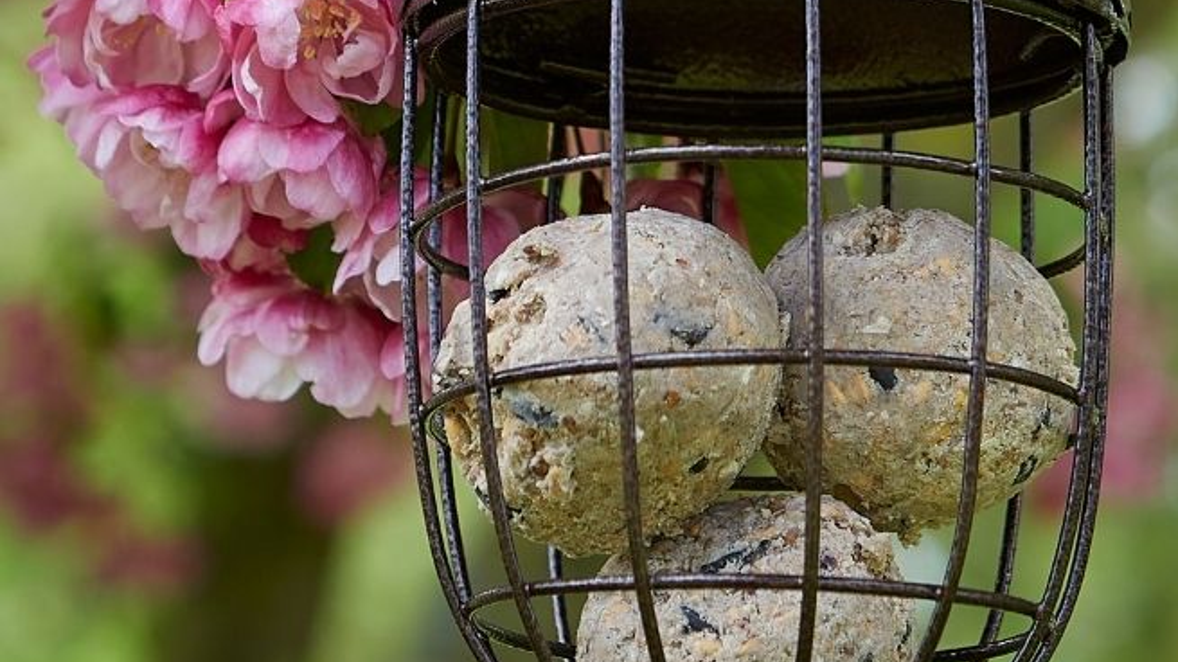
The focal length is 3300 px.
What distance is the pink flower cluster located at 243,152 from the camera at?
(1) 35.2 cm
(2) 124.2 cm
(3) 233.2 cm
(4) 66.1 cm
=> (4)
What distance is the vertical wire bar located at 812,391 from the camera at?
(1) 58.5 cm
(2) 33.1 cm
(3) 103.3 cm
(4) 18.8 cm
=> (1)
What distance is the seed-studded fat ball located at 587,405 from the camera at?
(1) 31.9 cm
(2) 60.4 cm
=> (2)
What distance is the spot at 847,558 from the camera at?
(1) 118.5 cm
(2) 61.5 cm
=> (2)
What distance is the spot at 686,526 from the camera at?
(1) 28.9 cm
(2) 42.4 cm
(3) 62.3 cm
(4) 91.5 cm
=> (3)
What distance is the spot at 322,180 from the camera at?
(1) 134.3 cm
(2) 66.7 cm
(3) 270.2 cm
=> (2)
